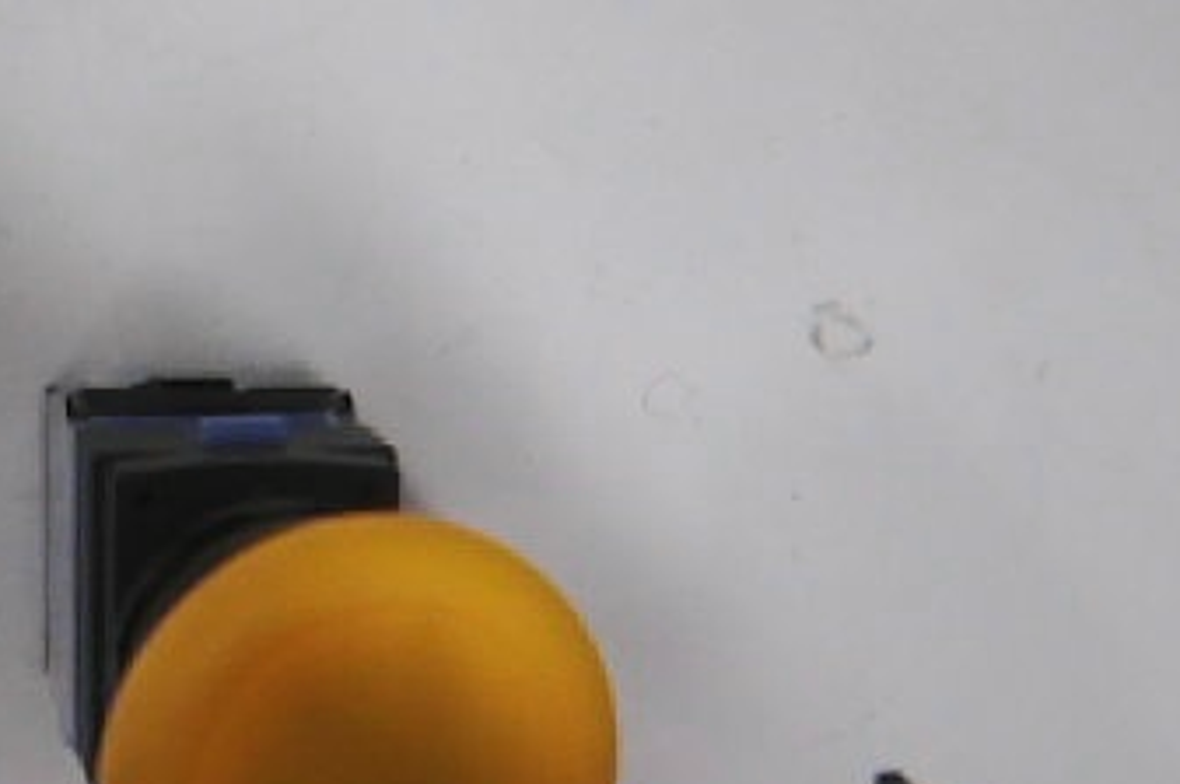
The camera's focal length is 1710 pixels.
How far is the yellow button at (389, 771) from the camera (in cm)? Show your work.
Real size ≈ 3.8 cm
Endpoints: (99, 771), (614, 771)
Size in the image = 614 − 99 = 515 px
Depth = focal length × real size ÷ size in the image = 1710 × 3.8 ÷ 515 = 12.6 cm
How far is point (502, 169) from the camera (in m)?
0.19
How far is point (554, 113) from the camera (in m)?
0.19
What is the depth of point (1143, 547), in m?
0.23
